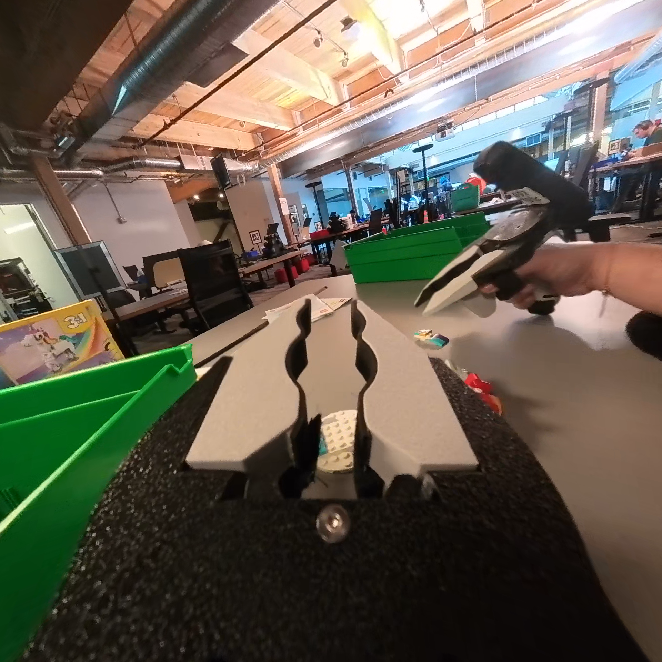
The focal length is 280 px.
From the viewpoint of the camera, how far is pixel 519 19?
409.2 centimetres

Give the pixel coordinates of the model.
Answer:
[481,388]

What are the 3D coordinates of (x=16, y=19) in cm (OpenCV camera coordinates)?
(-294.0, -291.1, 259.9)

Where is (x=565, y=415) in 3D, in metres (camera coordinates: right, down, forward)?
(0.164, 0.059, 0.193)

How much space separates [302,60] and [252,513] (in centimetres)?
620.3

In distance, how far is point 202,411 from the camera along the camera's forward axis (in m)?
0.075

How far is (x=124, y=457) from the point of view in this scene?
0.126 metres

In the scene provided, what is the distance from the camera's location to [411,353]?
97 millimetres

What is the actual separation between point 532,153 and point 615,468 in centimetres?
599.8

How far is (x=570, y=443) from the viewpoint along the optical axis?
0.570ft

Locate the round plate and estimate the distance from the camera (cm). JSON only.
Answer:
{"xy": [338, 448], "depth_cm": 20.5}

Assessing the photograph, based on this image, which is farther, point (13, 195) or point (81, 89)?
point (13, 195)

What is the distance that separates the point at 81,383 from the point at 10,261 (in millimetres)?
6640

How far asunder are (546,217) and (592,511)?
254 millimetres

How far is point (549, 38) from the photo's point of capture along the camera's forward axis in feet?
13.049

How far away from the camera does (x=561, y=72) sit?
4.660 meters

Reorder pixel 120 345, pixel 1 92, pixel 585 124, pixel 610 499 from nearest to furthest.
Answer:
pixel 610 499 → pixel 120 345 → pixel 1 92 → pixel 585 124

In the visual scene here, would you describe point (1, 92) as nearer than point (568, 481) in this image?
No

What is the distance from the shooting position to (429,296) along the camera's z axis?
355 millimetres
